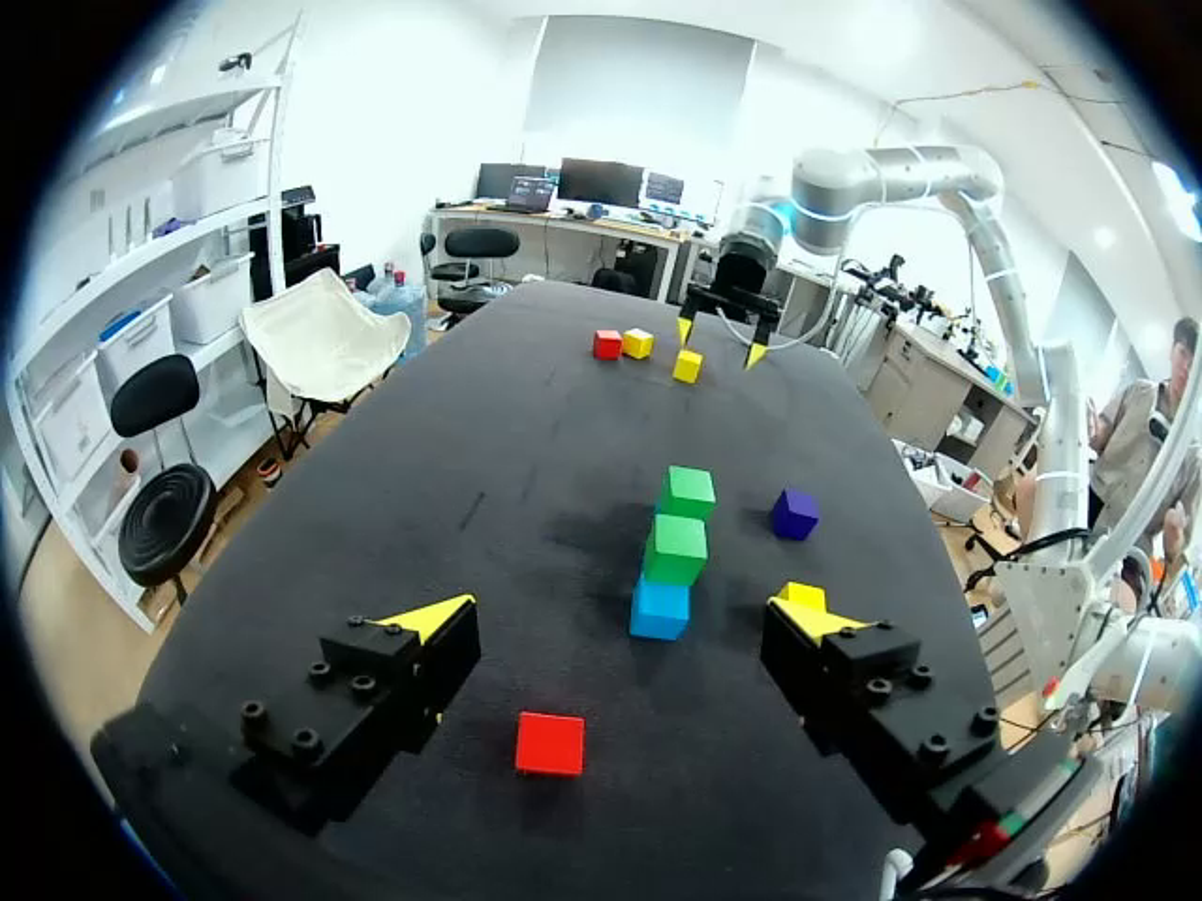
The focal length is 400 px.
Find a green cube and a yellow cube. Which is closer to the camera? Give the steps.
Green cube: pixel (673, 562), depth ≈ 21.8 cm
Yellow cube: pixel (635, 342), depth ≈ 52.6 cm
Comparison: 21.8 < 52.6
Closer: green cube
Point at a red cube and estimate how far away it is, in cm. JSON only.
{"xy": [549, 740], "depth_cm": 14.9}
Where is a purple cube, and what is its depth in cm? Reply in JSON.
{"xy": [795, 515], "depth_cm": 30.5}
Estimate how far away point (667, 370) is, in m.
0.527
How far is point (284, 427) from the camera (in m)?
1.254
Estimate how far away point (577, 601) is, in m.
0.247
